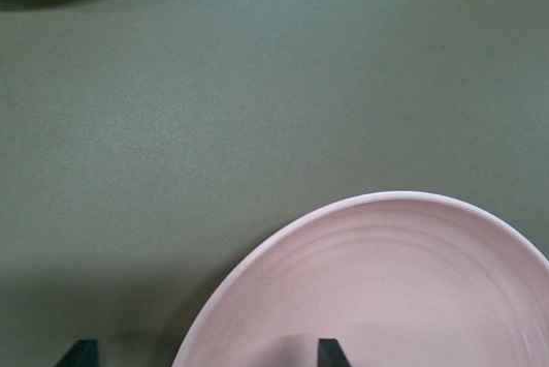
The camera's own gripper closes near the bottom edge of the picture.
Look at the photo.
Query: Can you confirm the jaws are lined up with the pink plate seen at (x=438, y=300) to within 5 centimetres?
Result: No.
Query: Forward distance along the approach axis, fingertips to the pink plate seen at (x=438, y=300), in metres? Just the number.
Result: 0.019
